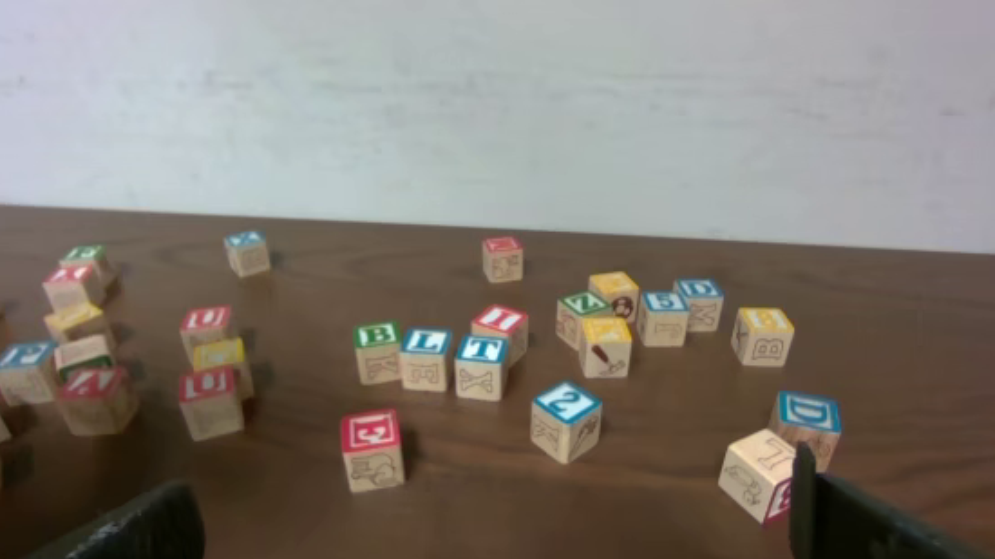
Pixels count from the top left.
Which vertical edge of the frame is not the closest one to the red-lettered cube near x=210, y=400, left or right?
right
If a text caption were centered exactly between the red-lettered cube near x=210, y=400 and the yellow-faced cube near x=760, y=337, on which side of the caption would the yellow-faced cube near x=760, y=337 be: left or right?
right
